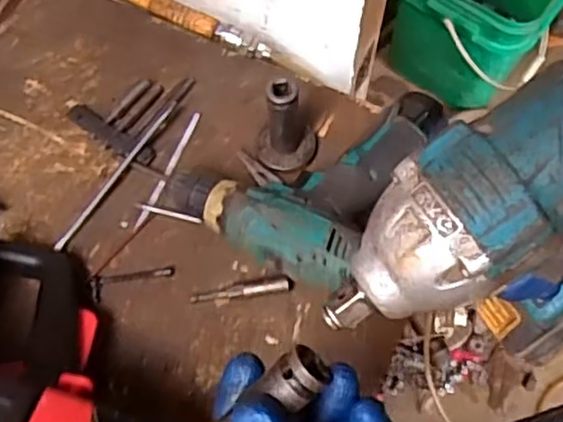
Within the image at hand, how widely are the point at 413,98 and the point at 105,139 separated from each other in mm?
275

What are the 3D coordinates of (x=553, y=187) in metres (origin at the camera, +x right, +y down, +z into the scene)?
(0.100, -0.009, 0.247)

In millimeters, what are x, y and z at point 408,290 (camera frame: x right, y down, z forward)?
(50, 31, 267)

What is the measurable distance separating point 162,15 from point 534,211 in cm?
50.9

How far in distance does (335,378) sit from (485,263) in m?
0.09

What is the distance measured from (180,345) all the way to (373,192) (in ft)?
0.64

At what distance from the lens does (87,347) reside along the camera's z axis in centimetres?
53.1

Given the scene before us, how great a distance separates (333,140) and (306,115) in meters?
0.03

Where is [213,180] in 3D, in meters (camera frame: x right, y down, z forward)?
(-0.055, -0.025, 0.566)

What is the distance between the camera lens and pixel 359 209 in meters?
0.55

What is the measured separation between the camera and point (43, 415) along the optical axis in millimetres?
405

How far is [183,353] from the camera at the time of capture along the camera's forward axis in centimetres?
54.8

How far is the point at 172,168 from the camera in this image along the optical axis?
2.013 feet

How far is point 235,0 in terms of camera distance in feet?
2.21

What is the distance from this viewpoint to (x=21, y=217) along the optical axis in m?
0.59

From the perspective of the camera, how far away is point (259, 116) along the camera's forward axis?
2.084 feet

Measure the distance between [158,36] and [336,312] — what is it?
48.6 cm

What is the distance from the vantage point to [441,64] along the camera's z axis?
1454 millimetres
